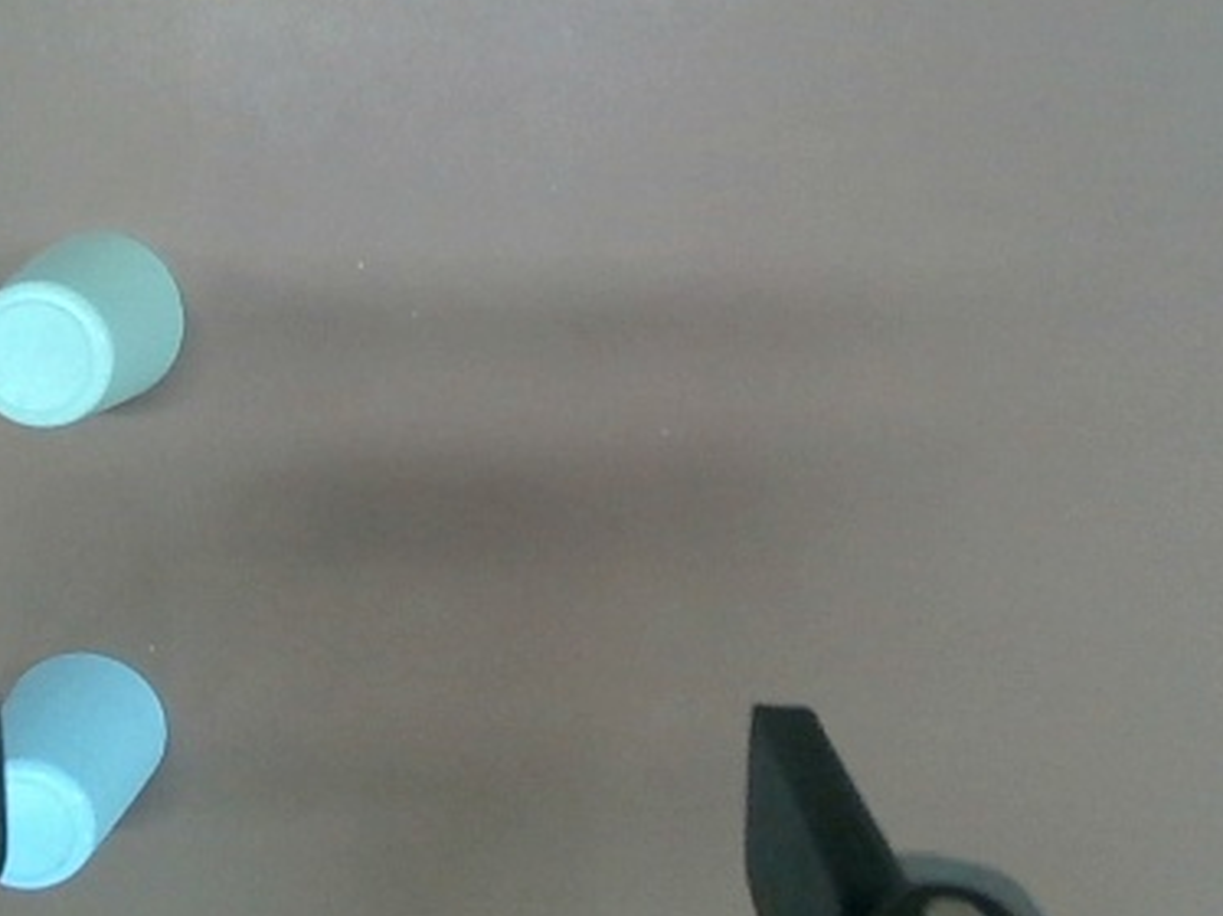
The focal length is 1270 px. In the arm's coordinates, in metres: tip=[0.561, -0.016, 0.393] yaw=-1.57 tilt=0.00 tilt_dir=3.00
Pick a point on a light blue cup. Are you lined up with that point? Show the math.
Light blue cup: pixel (76, 335)
Spot straight below the gripper: (439, 303)
Offset right in the image ≈ -0.134 m
Offset up in the image ≈ 0.001 m
Image right, in the arm's axes = (cos(yaw), sin(yaw)) = (cos(-1.57), sin(-1.57)) = (0.001, -1.000)
Image up, in the arm's axes = (-sin(yaw), cos(yaw)) = (1.000, 0.001)
Move = offset right × image right + offset up × image up = -0.134 × (0.001, -1.000) + 0.001 × (1.000, 0.001) = (0.001, 0.134) m
Target = tip + move = (0.561, -0.016) + (0.001, 0.134) = (0.562, 0.118) m
Length of the move = √(0.001² + 0.134²) = 0.134 m
Lined up (within 0.02 m)? 0.134 ≥ 0.02, so no
